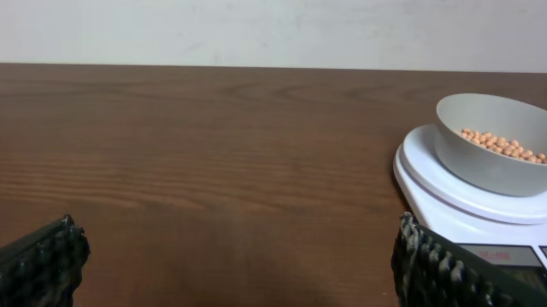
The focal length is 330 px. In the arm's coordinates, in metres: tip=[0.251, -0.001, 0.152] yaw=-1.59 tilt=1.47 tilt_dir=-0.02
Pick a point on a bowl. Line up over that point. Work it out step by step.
Bowl: at (506, 175)
Spot straight below the gripper: below the picture
Offset right in the picture ≈ 0.217 m
Offset up in the picture ≈ 0.144 m
Picture right, in the arm's axes = (cos(yaw), sin(yaw)) = (cos(-1.59), sin(-1.59)) = (-0.019, -1.000)
Picture up, in the arm's axes = (-sin(yaw), cos(yaw)) = (1.000, -0.019)
Move = offset right × picture right + offset up × picture up = 0.217 × (-0.019, -1.000) + 0.144 × (1.000, -0.019) = (0.140, -0.220) m
Goal = tip + move = (0.251, -0.001) + (0.140, -0.220) = (0.391, -0.221) m
Distance to move = √(0.140² + (-0.220)²) = 0.261 m
Lined up before moving (within 0.02 m)? 0.261 ≥ 0.02, so no
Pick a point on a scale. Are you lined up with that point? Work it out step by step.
Scale: at (506, 227)
Spot straight below the gripper: below the picture
Offset right in the picture ≈ 0.225 m
Offset up in the picture ≈ 0.127 m
Picture right, in the arm's axes = (cos(yaw), sin(yaw)) = (cos(-1.59), sin(-1.59)) = (-0.019, -1.000)
Picture up, in the arm's axes = (-sin(yaw), cos(yaw)) = (1.000, -0.019)
Move = offset right × picture right + offset up × picture up = 0.225 × (-0.019, -1.000) + 0.127 × (1.000, -0.019) = (0.123, -0.227) m
Goal = tip + move = (0.251, -0.001) + (0.123, -0.227) = (0.374, -0.228) m
Distance to move = √(0.123² + (-0.227)²) = 0.258 m
Lined up (within 0.02 m)? 0.258 ≥ 0.02, so no
